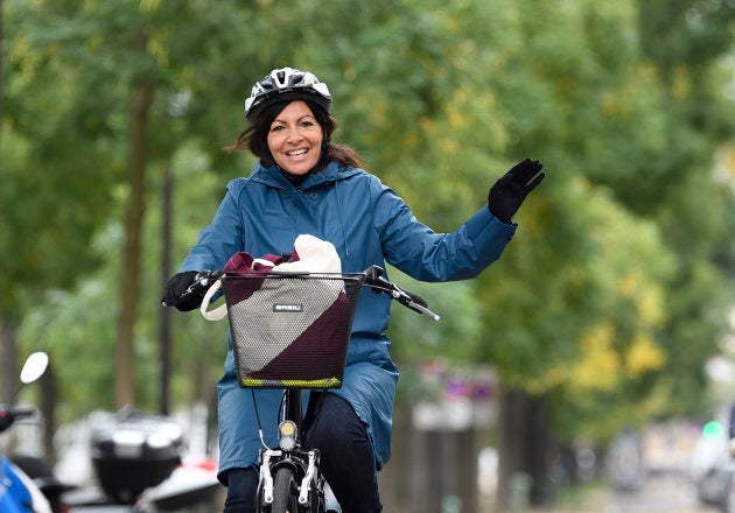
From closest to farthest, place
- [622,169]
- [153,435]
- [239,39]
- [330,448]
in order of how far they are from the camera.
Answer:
[330,448]
[153,435]
[239,39]
[622,169]

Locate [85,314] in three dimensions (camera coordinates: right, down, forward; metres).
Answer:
(-3.41, 0.70, 41.94)

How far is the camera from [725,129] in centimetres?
6743

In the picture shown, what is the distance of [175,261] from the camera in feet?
142

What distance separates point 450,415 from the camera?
59470 millimetres

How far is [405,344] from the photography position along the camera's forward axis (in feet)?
126

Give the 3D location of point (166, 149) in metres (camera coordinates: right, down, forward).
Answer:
(-1.94, -1.03, 33.30)

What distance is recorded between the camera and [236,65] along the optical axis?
95.9 feet

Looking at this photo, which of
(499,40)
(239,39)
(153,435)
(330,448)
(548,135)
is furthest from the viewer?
(548,135)

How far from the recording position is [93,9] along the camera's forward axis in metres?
28.4

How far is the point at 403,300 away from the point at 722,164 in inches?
2498

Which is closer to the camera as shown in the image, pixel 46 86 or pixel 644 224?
pixel 46 86

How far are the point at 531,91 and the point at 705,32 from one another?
66.7ft

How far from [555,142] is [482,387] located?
12125 mm

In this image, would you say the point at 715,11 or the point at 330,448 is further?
the point at 715,11

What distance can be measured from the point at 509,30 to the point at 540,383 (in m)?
20.0

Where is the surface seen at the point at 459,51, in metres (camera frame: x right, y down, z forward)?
(0.82, -1.83, 30.87)

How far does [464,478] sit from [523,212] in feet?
57.4

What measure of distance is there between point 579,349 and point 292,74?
49.8m

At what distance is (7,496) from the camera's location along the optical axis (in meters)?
11.9

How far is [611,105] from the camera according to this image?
5626 centimetres

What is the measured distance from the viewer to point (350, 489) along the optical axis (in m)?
9.22

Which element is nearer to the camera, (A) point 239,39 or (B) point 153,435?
(B) point 153,435
